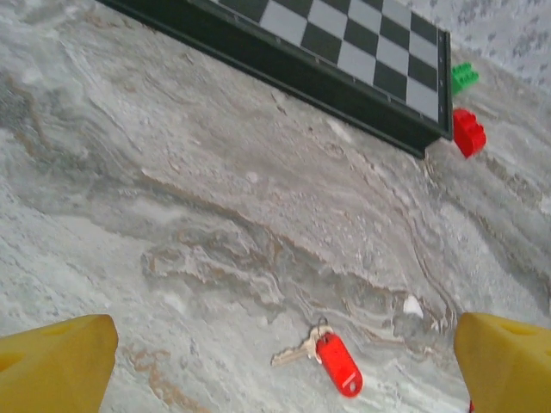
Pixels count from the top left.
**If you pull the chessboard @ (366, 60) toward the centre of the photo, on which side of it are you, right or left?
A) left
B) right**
A)

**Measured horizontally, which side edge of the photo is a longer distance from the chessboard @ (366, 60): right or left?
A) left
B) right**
A)

